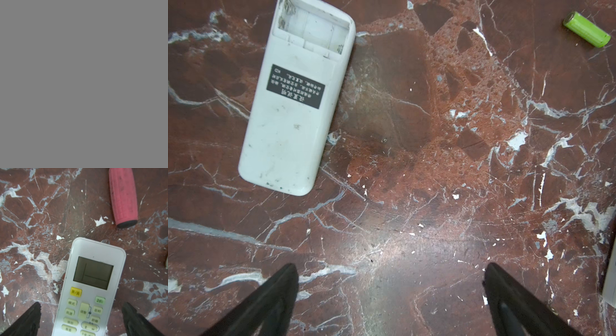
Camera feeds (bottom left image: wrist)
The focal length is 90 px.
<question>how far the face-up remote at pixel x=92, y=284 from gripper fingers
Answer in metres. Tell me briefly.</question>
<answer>Roughly 0.024 m.</answer>
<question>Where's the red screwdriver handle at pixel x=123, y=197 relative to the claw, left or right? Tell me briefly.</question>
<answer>Easy: right.</answer>
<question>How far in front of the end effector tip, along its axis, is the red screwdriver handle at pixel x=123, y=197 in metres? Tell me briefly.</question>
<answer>Approx. 0.036 m.</answer>
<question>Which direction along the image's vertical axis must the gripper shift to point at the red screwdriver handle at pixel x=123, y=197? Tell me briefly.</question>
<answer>Direction: up.</answer>
